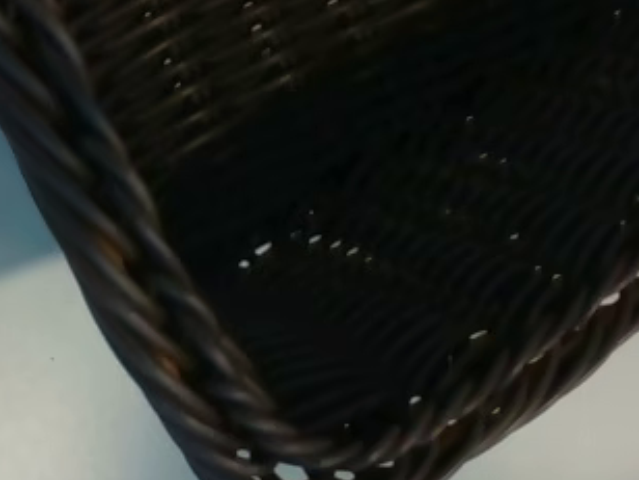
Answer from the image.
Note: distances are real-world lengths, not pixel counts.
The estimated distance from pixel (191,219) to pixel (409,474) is 5.5 centimeters.
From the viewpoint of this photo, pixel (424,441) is 12.8 centimeters away.
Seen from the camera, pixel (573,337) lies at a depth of 13.8 centimeters.
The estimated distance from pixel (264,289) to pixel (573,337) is 4.5 centimeters.
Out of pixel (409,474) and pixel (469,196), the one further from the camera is pixel (469,196).
